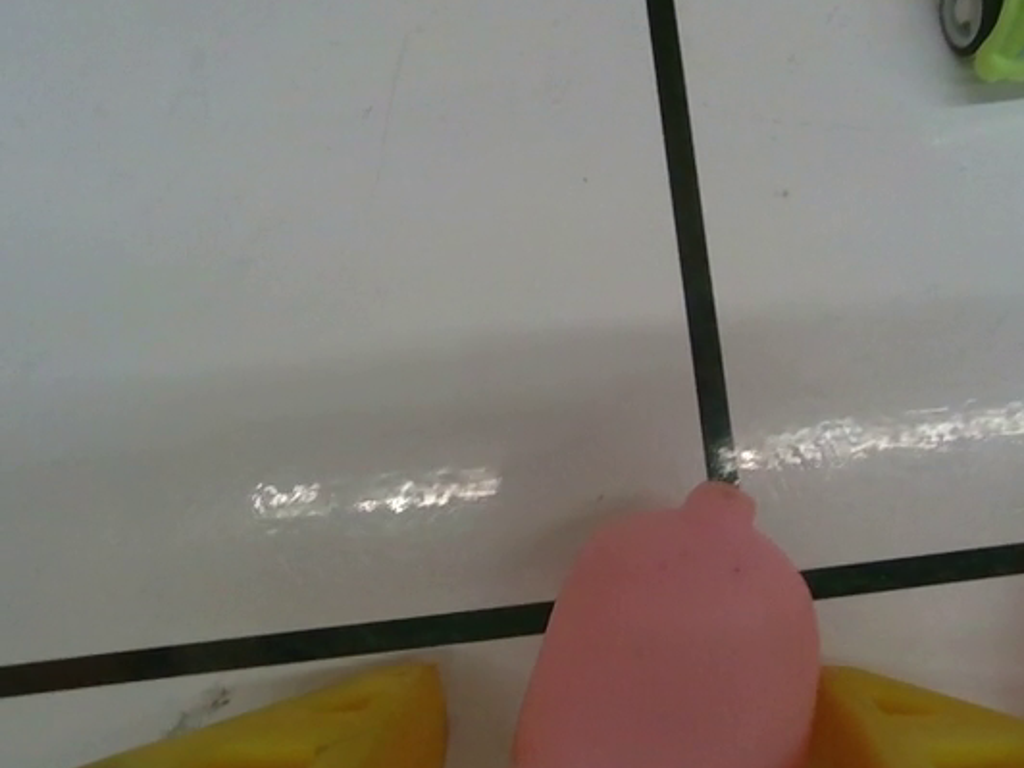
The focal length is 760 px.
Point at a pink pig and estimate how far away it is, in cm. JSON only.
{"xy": [661, 747], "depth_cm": 7.3}
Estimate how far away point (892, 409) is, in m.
0.099
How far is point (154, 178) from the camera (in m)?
0.101
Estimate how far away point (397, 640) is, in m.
0.096
